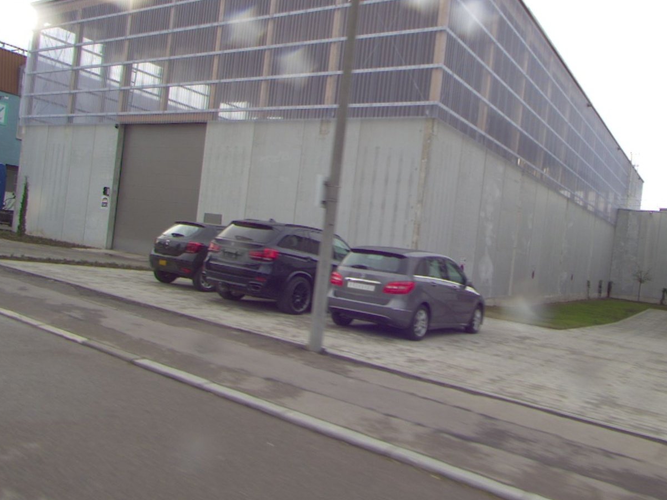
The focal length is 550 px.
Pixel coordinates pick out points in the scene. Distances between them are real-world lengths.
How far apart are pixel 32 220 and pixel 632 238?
46.2 m

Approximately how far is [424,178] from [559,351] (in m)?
8.83

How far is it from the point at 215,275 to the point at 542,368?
244 inches

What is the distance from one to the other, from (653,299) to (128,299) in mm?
48461

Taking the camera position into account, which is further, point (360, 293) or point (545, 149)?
point (545, 149)

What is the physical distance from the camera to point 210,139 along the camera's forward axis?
24210mm

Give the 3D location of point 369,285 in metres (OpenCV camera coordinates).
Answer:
(0.62, 0.58, 9.25)

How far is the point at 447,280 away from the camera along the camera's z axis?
34.0ft

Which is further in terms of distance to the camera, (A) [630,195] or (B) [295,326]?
(A) [630,195]

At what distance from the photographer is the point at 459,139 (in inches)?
763

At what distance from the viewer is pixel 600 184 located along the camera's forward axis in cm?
4038

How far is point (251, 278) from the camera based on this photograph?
10.3 meters

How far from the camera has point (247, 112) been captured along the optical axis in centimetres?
2281

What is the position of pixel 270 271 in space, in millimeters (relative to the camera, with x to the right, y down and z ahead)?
(-1137, 387, 10358)

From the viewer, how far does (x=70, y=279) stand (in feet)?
37.6

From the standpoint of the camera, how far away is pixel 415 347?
8.53 meters

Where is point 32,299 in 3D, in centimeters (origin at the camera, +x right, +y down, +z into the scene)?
(-454, 73, 899)

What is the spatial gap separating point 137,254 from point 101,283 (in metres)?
16.6

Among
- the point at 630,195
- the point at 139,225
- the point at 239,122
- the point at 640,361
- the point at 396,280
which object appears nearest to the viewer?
the point at 396,280

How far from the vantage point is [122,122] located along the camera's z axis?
91.9 feet

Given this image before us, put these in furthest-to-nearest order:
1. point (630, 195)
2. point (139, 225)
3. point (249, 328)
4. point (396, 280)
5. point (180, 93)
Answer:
1. point (630, 195)
2. point (139, 225)
3. point (180, 93)
4. point (396, 280)
5. point (249, 328)

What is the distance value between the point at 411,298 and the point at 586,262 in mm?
35084

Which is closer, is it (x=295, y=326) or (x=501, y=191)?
(x=295, y=326)
